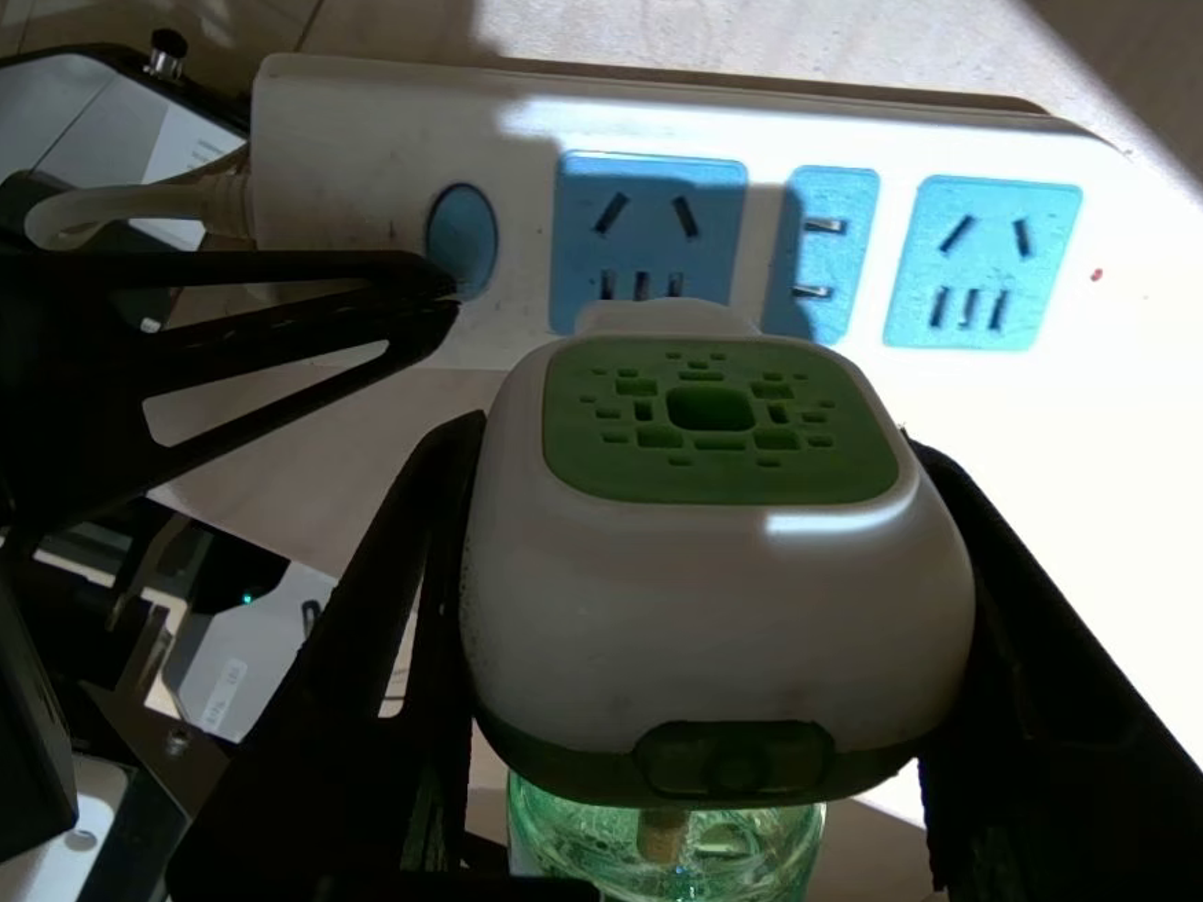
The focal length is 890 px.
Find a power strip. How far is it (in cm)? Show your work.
Pixel: (888, 223)
Opposite edges: (254, 201), (1092, 267)
Span in the image = √((1092 − 254)² + (267 − 201)²) = 841 px
Real span ≈ 16.2 cm
Distance = focal length × real span ÷ span in the image = 890 × 16.2 ÷ 841 = 17.1 cm
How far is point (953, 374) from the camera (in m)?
0.190
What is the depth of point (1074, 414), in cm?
23.7
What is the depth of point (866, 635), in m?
0.079
